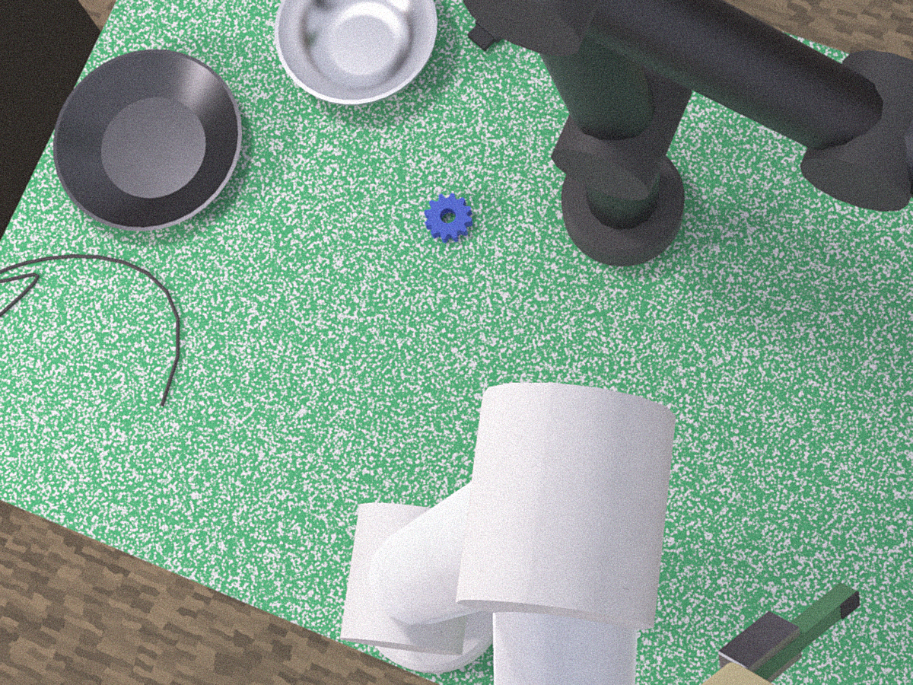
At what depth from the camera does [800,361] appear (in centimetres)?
124.8

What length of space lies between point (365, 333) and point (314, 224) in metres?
0.10

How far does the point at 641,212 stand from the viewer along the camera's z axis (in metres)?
1.22

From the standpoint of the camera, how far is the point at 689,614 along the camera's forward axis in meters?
1.21

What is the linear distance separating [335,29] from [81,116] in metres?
0.21

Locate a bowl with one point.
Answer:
[354,46]

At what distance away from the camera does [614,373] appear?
4.134ft

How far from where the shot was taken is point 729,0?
7.660 feet

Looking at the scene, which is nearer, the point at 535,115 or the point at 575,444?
the point at 575,444

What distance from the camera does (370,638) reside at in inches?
41.42

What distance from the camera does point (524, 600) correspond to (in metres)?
0.64

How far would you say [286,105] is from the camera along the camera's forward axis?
1.34 m

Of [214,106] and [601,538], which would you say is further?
[214,106]

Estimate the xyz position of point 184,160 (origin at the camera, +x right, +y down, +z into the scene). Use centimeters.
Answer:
(-21.4, -14.4, 133.2)

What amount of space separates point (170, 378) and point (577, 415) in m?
0.69

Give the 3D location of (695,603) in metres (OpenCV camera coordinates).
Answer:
(0.171, 0.188, 1.213)

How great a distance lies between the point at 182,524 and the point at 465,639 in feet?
0.77

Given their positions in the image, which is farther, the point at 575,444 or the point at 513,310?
the point at 513,310
